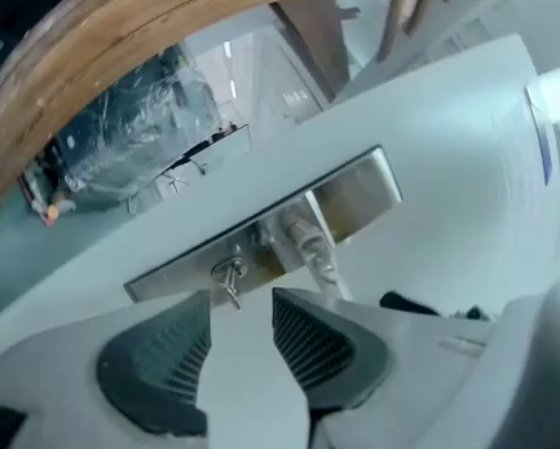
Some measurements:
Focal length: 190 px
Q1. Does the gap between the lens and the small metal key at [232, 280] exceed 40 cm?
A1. no

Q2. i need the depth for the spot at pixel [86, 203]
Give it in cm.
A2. 93.1 cm

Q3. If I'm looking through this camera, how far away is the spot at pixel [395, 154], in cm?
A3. 20.9 cm

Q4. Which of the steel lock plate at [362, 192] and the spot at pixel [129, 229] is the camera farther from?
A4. the steel lock plate at [362, 192]

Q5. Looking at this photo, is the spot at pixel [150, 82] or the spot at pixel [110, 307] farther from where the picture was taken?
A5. the spot at pixel [150, 82]

